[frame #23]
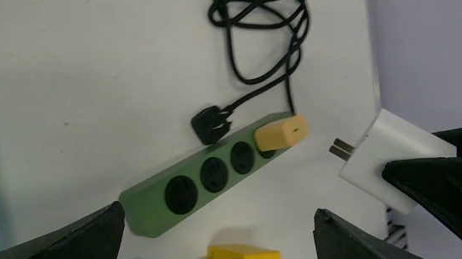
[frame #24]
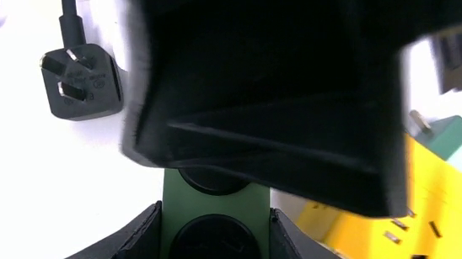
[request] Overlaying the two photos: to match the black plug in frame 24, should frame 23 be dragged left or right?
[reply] left
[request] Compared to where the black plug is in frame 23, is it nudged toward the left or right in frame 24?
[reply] left
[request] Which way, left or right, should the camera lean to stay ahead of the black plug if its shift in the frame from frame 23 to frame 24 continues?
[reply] left
